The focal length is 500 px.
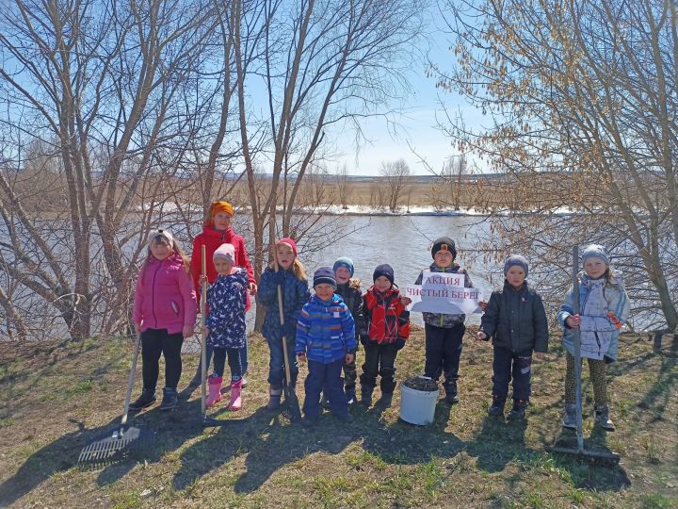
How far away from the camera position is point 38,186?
297 inches

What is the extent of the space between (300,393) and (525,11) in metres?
5.69

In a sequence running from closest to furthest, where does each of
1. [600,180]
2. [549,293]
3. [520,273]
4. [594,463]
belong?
1. [594,463]
2. [520,273]
3. [600,180]
4. [549,293]

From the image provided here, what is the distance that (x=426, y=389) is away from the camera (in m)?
4.36

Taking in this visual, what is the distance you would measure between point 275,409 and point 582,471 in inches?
102

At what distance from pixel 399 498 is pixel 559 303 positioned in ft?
18.3

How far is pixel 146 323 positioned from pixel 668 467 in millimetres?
4419

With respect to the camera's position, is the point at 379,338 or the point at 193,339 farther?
the point at 193,339

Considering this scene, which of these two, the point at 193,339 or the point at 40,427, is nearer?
the point at 40,427

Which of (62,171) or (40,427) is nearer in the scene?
(40,427)

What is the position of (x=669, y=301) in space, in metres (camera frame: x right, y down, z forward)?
(4.74, 0.67, 7.13)

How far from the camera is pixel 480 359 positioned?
20.2 ft

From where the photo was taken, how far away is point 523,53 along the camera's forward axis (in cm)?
662

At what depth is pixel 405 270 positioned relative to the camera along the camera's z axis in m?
13.4

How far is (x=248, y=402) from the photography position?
193 inches

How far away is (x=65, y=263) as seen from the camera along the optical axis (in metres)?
7.44

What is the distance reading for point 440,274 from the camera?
477cm

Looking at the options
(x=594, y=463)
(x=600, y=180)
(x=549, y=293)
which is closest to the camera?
(x=594, y=463)

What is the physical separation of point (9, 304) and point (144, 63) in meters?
4.34

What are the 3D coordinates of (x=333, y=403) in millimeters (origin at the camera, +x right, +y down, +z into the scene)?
(-47, 1345, 4477)

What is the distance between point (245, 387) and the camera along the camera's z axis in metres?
5.29

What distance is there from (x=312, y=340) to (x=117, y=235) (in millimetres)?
5059

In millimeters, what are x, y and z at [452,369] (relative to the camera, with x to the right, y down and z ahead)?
(1111, 1120, 4863)
